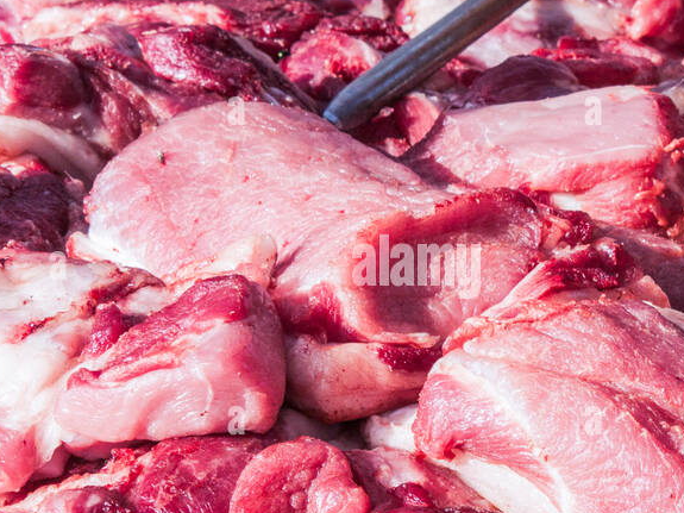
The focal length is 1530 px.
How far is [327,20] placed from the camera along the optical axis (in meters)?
4.68

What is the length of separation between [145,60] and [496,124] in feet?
3.31

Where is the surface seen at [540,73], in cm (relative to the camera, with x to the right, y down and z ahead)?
(54, -50, 416)

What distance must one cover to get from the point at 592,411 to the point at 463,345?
0.95 feet

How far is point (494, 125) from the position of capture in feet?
11.9

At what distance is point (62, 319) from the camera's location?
9.58 ft

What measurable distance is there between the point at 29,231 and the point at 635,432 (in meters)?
1.64

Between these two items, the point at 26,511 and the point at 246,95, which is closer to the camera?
the point at 26,511

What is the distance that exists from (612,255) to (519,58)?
4.64 ft

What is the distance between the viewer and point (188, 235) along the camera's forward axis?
10.7 ft

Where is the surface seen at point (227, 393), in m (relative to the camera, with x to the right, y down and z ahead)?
(-0.20, 0.25, 2.75)

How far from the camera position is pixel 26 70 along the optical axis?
12.3ft

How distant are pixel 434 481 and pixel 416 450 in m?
0.12

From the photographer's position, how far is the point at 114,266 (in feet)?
10.2

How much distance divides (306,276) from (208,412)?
0.37 meters

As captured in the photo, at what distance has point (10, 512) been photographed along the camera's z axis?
8.90ft

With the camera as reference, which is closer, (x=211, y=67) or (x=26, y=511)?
(x=26, y=511)

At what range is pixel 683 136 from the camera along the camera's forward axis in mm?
3571

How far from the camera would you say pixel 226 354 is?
272 centimetres

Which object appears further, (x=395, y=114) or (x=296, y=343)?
(x=395, y=114)

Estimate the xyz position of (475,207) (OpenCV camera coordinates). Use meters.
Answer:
(0.27, -0.10, 3.04)
